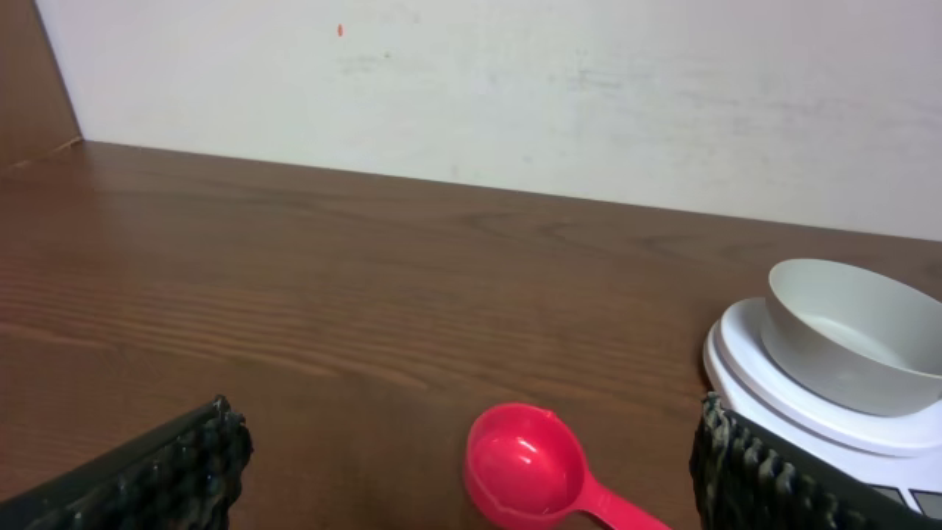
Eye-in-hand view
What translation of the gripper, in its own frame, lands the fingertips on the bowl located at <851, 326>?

Right: 273mm, down: 119mm and forward: 219mm

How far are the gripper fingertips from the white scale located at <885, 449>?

306mm

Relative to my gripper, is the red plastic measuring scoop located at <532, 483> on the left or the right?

Right

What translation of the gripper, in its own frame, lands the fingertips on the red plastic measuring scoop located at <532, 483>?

Right: 32mm, down: 151mm and forward: 112mm

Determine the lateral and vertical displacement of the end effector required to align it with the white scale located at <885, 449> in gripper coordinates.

Right: 238mm and down: 144mm

